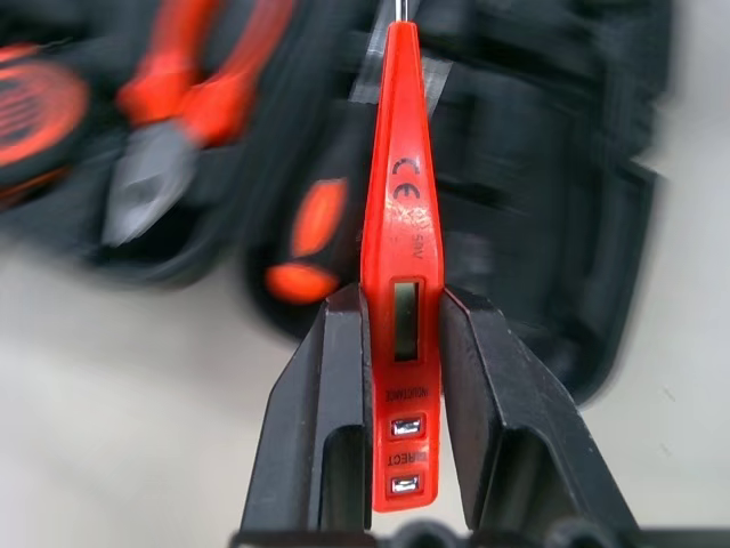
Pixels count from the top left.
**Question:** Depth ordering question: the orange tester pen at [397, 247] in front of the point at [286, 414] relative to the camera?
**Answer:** No.

